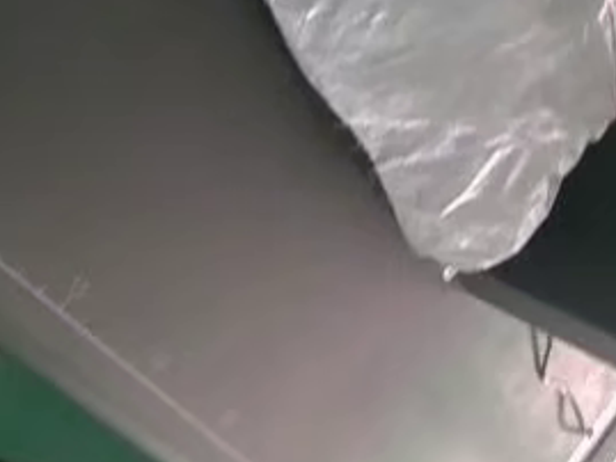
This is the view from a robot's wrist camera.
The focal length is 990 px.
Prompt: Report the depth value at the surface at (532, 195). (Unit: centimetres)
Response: 37.2 cm

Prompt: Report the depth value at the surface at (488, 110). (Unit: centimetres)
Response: 33.6 cm

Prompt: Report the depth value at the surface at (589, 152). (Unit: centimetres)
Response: 43.1 cm

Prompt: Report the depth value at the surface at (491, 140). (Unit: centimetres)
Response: 34.4 cm

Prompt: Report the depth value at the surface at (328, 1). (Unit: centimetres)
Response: 29.6 cm

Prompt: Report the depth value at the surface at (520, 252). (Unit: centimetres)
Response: 41.9 cm

